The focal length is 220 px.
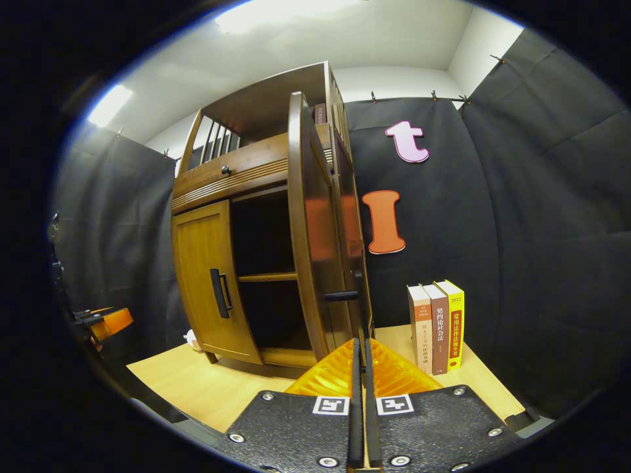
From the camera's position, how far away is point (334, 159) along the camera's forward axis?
0.424m

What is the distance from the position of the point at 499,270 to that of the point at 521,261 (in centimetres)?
12.9

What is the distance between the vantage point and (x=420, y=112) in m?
0.849

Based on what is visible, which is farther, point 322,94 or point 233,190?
point 322,94

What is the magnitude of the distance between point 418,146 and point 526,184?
1.808 feet

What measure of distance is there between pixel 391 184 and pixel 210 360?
3.680 ft

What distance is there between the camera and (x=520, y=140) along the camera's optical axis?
1.504 ft

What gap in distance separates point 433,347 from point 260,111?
116.9 cm

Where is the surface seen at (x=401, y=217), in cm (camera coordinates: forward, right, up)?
(86.2, 37.3, 9.9)

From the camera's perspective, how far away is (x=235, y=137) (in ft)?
3.294

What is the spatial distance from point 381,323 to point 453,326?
0.555 m

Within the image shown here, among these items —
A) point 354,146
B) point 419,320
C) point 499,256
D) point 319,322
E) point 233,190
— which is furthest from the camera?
point 354,146

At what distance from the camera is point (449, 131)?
78.6cm

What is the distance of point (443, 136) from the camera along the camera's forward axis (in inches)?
31.46

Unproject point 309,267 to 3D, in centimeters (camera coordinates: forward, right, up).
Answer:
(13.3, -0.4, -2.2)

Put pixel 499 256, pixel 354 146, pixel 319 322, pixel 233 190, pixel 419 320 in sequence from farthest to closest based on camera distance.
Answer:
pixel 354 146 → pixel 499 256 → pixel 233 190 → pixel 419 320 → pixel 319 322

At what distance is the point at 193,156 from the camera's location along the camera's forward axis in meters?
1.258

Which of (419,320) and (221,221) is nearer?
(419,320)

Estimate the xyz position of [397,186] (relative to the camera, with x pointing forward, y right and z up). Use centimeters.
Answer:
(87.4, 35.9, 25.8)

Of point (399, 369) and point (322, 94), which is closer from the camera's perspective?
point (399, 369)

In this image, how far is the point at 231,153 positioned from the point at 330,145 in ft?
0.950

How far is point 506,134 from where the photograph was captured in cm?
52.8

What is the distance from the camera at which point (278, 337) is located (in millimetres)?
609
